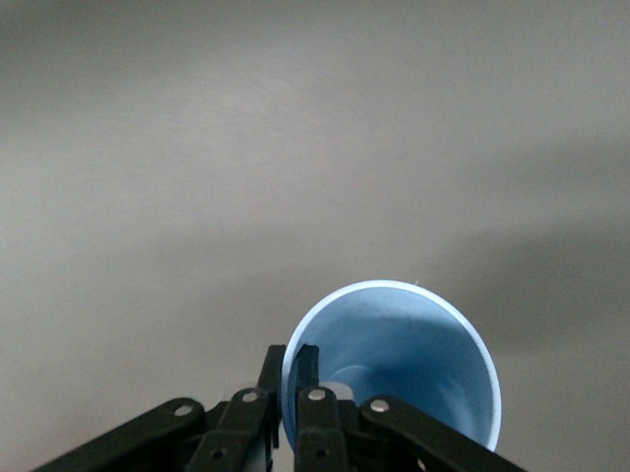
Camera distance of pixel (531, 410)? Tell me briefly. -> About 332 mm.
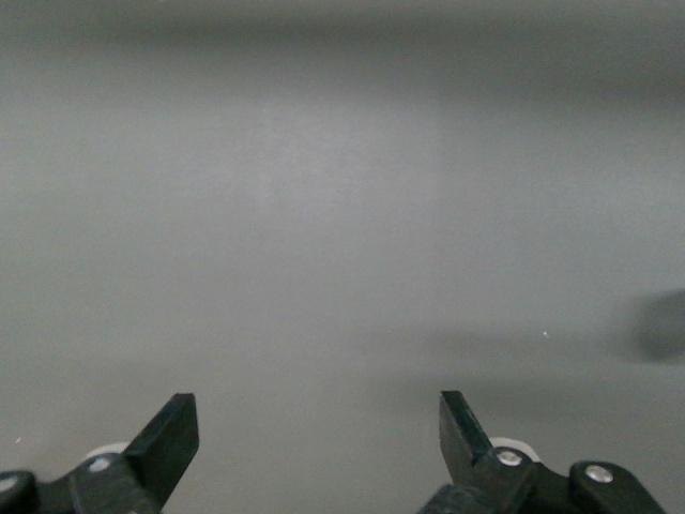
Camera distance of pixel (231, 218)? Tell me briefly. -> About 522 mm.
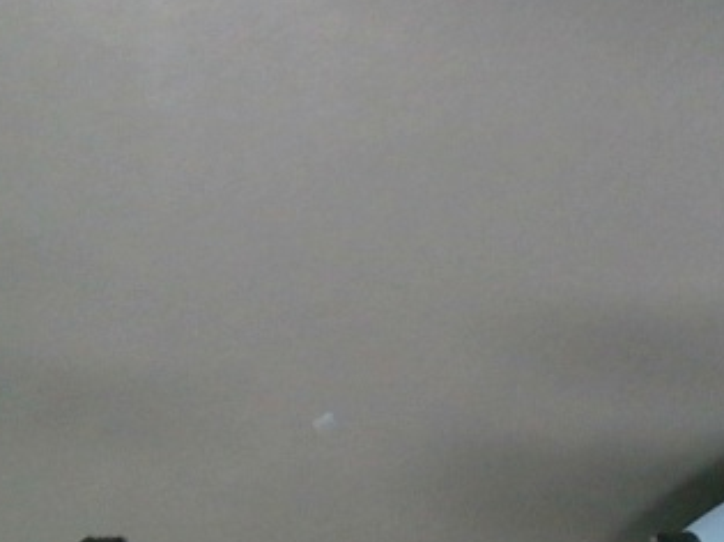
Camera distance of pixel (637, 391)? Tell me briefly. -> About 397 mm.
